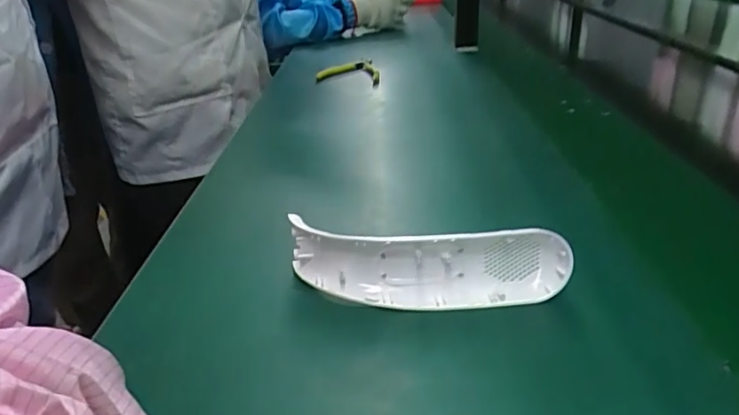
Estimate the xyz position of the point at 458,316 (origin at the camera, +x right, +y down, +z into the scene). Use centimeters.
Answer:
(5.9, 7.2, 36.8)

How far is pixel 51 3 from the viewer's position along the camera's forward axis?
91.2cm

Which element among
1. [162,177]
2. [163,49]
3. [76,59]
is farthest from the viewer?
[76,59]

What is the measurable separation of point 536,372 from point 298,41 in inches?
42.14

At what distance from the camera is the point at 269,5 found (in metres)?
1.222

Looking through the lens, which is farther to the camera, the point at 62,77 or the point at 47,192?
the point at 62,77

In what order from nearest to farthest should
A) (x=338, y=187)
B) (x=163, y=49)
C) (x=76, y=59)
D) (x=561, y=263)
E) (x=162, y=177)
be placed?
1. (x=561, y=263)
2. (x=338, y=187)
3. (x=163, y=49)
4. (x=162, y=177)
5. (x=76, y=59)

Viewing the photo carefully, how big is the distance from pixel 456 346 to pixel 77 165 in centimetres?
121.6

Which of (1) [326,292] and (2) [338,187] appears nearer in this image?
(1) [326,292]

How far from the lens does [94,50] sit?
911 mm

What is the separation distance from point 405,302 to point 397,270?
23 millimetres

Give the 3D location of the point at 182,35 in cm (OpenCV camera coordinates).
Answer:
(-28.7, -26.4, 84.1)

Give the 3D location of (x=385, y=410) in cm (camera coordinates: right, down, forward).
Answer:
(0.9, 11.1, 30.2)

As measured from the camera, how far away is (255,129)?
758 mm

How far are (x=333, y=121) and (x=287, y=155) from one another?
0.105 meters

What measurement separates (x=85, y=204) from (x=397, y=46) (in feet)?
2.724

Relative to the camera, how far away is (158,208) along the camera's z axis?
130.0cm

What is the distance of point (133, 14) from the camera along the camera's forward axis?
84.1 centimetres

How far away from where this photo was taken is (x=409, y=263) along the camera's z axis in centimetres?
38.2

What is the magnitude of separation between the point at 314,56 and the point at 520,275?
89.4 centimetres

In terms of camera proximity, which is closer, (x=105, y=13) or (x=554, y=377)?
(x=554, y=377)

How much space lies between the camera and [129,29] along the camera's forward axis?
84.8 centimetres

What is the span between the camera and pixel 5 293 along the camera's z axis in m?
0.308
